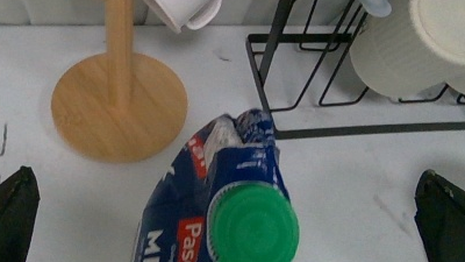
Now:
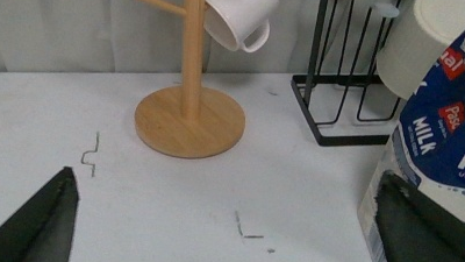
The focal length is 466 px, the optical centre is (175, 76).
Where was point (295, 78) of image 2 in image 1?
[252, 38]
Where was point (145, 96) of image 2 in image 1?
[67, 68]
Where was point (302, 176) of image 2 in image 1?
hidden
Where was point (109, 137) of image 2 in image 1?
[19, 132]
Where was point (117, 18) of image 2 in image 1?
out of view
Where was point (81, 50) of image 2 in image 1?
out of view
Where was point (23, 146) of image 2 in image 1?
out of view
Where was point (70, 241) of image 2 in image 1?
on the gripper
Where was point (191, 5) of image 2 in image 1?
out of view
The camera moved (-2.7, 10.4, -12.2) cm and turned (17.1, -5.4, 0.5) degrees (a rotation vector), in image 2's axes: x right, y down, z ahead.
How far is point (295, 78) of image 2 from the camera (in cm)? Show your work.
Match in image 1: (252, 38)
Lens distortion: small
Corrected for the turn = (252, 38) rotated by (-17.1, 5.4, -0.5) degrees = (301, 179)
Parallax in y = 179 - 78 = 101 px
Pixels from centre = 179 - 76 = 103 px
Depth = (focal length * move down - pixels from centre * move ahead) / parallax = (466 * 10.4 - 103 * (-12.2)) / 101 = (4846.4 - (-1256.6)) / 101 = 6103 / 101 = 60.4 cm
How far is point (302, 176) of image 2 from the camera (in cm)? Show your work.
Match in image 1: hidden, so can't triangulate
Estimated depth: about 46.8 cm
